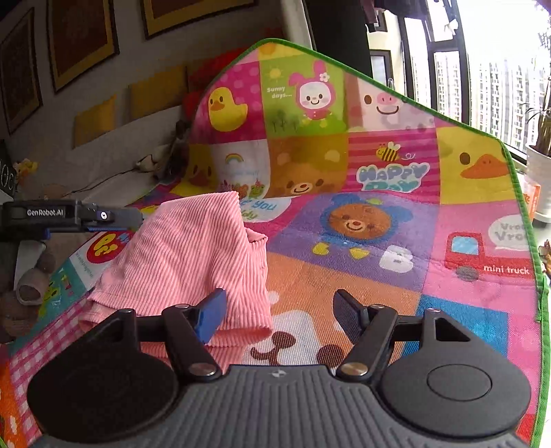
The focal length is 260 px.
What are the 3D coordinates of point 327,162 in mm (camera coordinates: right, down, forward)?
(107, -157, 549)

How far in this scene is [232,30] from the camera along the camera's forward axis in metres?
1.076

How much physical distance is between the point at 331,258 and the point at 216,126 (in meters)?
0.500

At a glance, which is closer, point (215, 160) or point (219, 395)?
point (219, 395)

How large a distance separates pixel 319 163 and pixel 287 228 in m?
0.267

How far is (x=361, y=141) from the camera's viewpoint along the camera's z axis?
1.670 ft

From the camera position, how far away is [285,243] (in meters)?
0.324

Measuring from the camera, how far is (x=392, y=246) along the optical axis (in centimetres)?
28.2

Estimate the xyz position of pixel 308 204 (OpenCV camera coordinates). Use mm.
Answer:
(45, -44, 393)

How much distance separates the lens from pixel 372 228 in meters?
0.316

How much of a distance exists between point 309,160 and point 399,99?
0.254m

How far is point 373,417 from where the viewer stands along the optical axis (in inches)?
1.48

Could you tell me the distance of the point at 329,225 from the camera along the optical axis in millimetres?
339

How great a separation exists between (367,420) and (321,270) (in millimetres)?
236

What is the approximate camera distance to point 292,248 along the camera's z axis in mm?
312

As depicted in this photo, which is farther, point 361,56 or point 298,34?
point 361,56

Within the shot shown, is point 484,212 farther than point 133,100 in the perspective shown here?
No

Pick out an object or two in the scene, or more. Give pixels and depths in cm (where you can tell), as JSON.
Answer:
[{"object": "white pot", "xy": [541, 179]}, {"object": "pink ribbed garment", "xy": [193, 255]}, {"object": "cartoon play mat", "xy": [379, 276], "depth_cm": 24.5}, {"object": "slipper", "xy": [33, 286]}]
